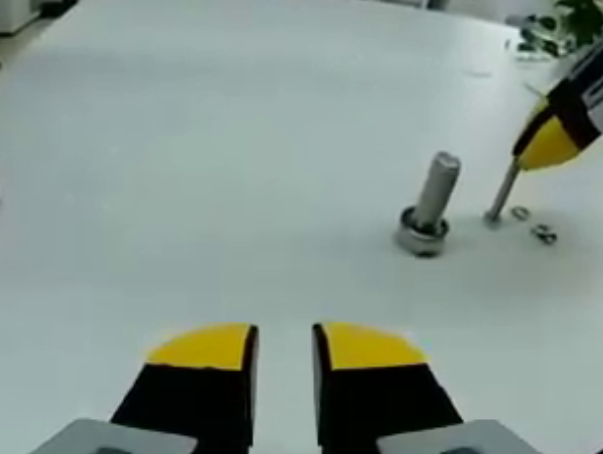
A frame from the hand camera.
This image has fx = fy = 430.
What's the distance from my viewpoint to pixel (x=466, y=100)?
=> Approximately 21.4in
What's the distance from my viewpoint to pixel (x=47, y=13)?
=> Approximately 121.0in
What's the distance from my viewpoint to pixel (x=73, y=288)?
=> Approximately 8.5in
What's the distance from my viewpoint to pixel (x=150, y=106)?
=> Approximately 15.4in
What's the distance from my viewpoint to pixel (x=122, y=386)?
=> Approximately 7.2in
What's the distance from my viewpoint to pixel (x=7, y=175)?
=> Approximately 10.7in
